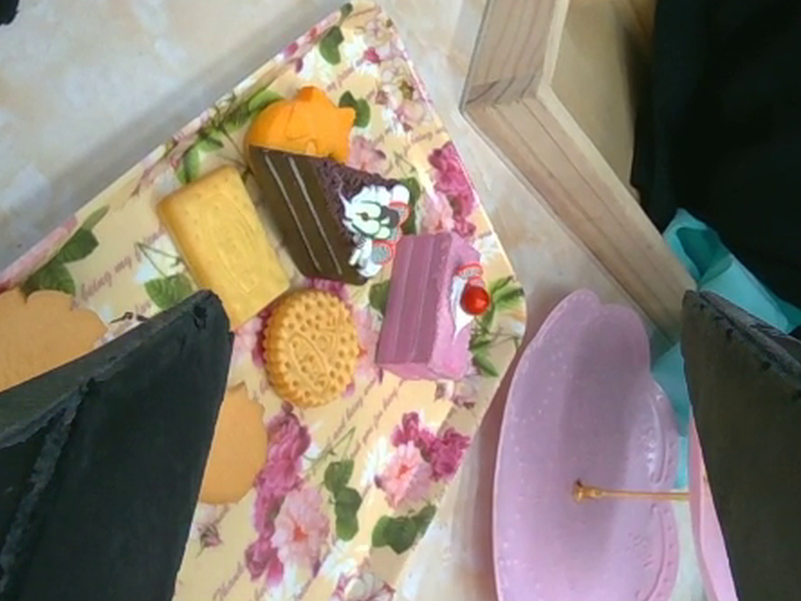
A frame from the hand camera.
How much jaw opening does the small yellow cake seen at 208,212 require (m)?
about 0.033 meters

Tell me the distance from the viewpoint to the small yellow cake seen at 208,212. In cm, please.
about 28.6 centimeters

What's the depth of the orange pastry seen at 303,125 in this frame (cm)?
about 31.9 centimeters

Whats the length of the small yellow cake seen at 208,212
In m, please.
about 0.054 meters

